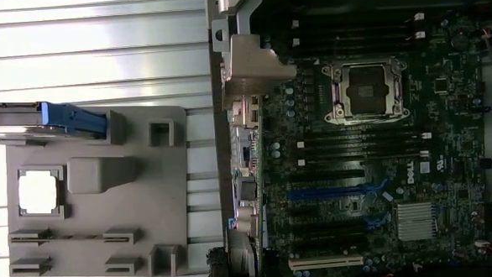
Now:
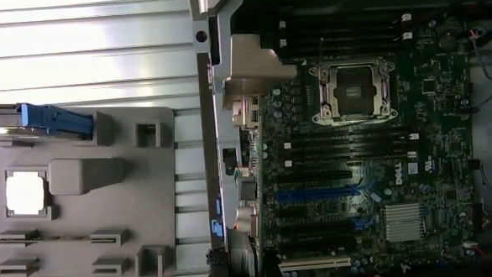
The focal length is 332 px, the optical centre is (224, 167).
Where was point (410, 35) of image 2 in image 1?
[422, 34]
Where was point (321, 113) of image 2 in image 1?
[334, 112]
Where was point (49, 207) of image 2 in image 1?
[61, 206]
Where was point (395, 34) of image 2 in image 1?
[408, 34]
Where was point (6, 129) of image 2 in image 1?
[25, 128]
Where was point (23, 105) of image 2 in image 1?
[43, 103]
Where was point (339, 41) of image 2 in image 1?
[352, 40]
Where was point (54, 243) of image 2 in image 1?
[66, 242]
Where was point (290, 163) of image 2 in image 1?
[303, 162]
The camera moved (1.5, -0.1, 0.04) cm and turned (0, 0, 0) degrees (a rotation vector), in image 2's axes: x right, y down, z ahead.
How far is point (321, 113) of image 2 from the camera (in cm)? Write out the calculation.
Match in image 1: (334, 112)
Lens distortion: small
With the camera's turn undone = (334, 112) rotated by (0, 0, 0) degrees = (334, 112)
Disparity in x = 334 − 321 = 13 px
Pixels from centre = 334 − 224 = 110 px
Depth = (focal length × move right − pixels from centre × move ahead) ÷ disparity = (332 × 1.5 − 110 × 0.04) ÷ 13 = (498 − 4.4) ÷ 13 = 493.6 ÷ 13 = 38.0 cm
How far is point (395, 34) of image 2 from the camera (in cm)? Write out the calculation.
Match in image 1: (408, 34)
Lens distortion: small
With the camera's turn undone = (408, 34) rotated by (0, 0, 0) degrees = (408, 34)
Disparity in x = 408 − 395 = 13 px
Pixels from centre = 408 − 224 = 184 px
Depth = (focal length × move right − pixels from centre × move ahead) ÷ disparity = (332 × 1.5 − 184 × 0.04) ÷ 13 = (498 − 7.36) ÷ 13 = 490.64 ÷ 13 = 37.7 cm
